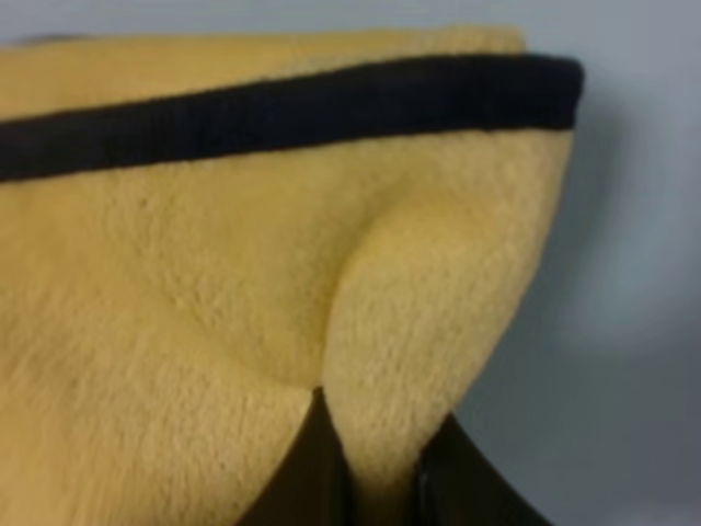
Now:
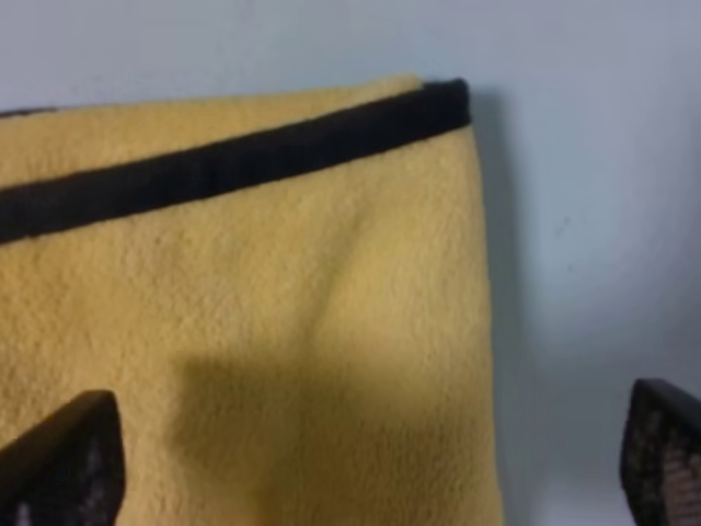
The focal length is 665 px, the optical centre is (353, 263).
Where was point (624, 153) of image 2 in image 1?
out of view
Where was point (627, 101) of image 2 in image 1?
out of view
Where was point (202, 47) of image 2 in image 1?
out of view
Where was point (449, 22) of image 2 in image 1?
out of view
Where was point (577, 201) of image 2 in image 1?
out of view
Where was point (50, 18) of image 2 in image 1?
out of view
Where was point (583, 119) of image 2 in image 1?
out of view
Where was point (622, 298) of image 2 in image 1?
out of view
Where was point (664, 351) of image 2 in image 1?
out of view
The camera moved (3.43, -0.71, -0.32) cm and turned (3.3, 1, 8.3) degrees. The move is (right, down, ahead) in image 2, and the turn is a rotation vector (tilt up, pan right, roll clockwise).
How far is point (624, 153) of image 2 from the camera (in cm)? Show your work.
Same point in image 1: out of view, so can't triangulate
Estimated depth: about 17.8 cm
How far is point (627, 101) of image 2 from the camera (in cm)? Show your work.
Same point in image 1: out of view, so can't triangulate
Estimated depth: about 17.6 cm
